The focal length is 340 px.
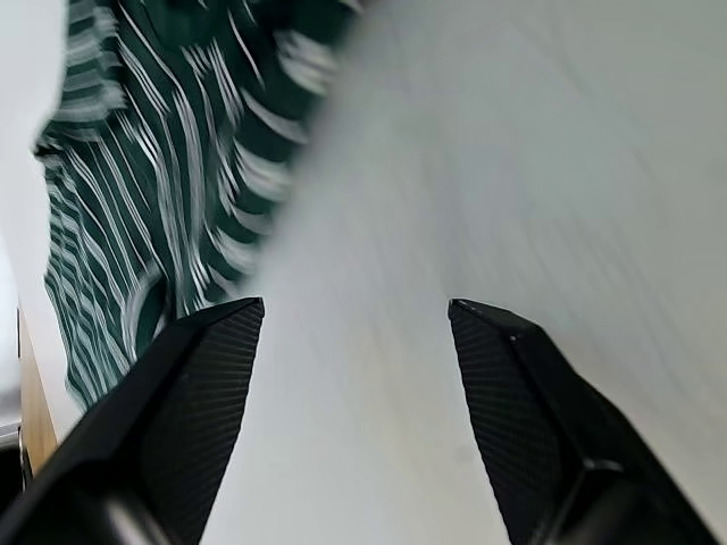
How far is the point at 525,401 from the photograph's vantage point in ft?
0.198

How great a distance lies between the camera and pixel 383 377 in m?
0.127

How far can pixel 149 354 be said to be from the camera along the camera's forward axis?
2.49 inches

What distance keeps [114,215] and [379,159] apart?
8.03 inches

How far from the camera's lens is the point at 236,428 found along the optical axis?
83mm

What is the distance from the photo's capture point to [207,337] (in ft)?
0.220

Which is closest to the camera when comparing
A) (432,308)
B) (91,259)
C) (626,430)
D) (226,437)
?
(626,430)

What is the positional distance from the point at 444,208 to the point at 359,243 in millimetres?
34

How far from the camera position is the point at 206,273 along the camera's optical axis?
16.1 cm

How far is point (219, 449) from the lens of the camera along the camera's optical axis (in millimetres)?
74

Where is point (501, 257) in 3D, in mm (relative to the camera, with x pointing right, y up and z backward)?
(38, 10, -96)

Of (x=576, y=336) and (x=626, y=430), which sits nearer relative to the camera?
(x=626, y=430)

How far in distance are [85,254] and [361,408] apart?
0.891 ft

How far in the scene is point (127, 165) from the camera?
205mm

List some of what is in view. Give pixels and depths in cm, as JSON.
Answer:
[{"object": "T-shirt", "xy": [147, 182], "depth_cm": 19.3}]

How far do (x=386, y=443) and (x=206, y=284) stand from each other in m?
0.109

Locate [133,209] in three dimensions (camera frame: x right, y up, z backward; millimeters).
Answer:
(-141, 50, -209)

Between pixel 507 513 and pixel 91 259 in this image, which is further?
pixel 91 259
